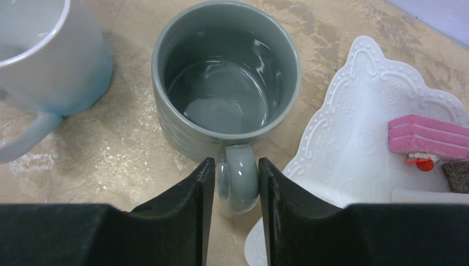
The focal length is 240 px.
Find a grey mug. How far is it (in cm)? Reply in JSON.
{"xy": [227, 68], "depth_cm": 20.5}
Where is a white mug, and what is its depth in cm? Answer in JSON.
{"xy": [56, 61], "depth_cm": 13.3}
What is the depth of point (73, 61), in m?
0.145
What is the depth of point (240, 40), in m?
0.177
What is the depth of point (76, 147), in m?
0.194
